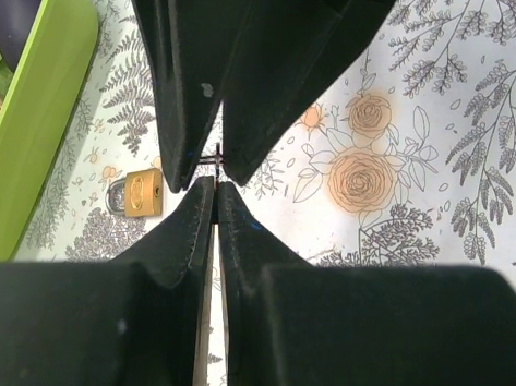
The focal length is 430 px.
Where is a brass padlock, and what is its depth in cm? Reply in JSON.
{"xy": [143, 187], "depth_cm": 33.9}
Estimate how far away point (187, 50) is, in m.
0.111
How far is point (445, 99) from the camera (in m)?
0.244
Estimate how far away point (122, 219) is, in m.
0.359
